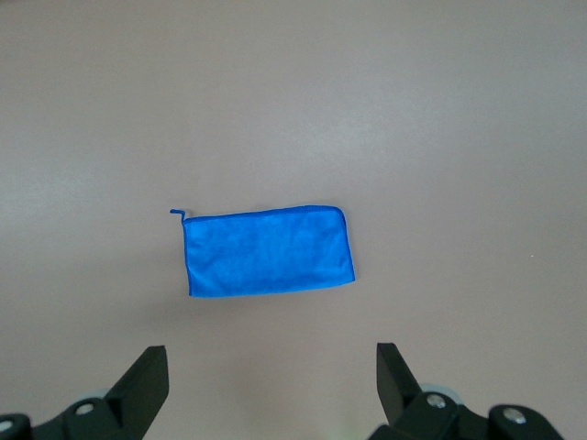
From the viewpoint of this photo, the spot at (424, 330) is 65.3 cm away.
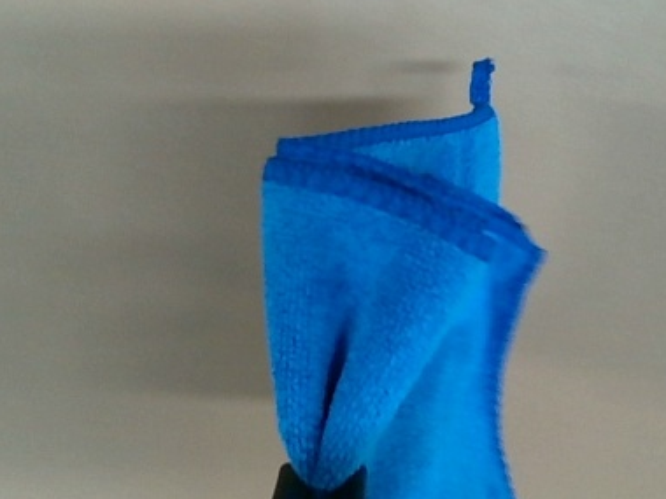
From the viewpoint of this photo, the spot at (372, 274) is 13.9 cm away.
